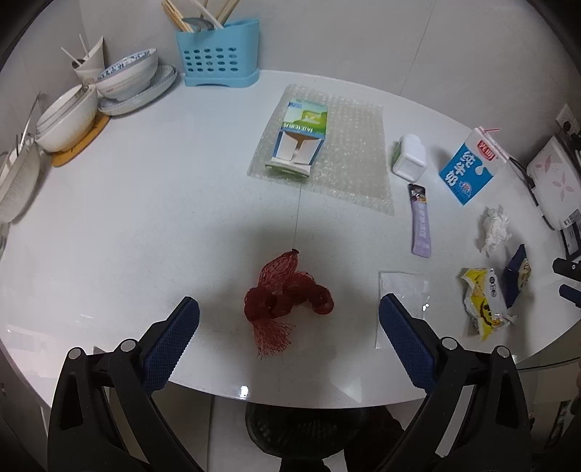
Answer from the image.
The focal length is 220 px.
the purple stick sachet @ x=421, y=221 z distance from camera - 23 cm
depth reading for the blue utensil holder @ x=218, y=54 - 28 cm
distance camera to the blue milk carton @ x=468, y=167 - 23 cm
pixel x=171, y=232 z distance from camera - 21 cm
pixel x=321, y=128 observed depth - 22 cm
greater camera distance (the white bottle @ x=410, y=156, pixel x=150, y=407) - the white bottle @ x=410, y=156
pixel x=361, y=182 or the white worktop @ x=145, y=218 in front - the white worktop @ x=145, y=218
sensor-to-pixel x=276, y=276 distance - 19 cm
